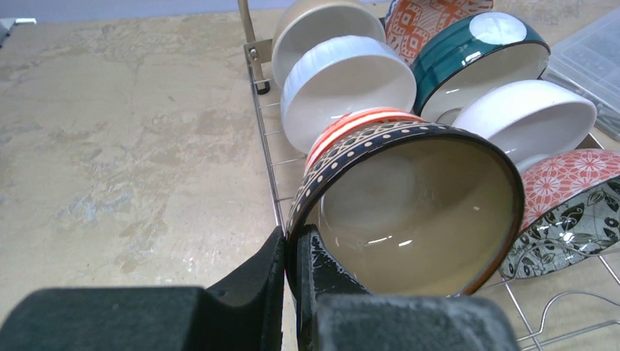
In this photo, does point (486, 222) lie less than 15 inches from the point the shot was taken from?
yes
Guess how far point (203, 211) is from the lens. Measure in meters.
It's 0.328 meters away.
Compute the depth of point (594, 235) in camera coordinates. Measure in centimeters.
Maybe 24.6 centimeters.
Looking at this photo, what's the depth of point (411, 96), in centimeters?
I'd estimate 26.1 centimeters.
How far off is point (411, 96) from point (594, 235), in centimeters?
That's roughly 18.2 centimeters.
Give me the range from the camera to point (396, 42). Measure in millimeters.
It's roughly 365 millimeters from the lens.
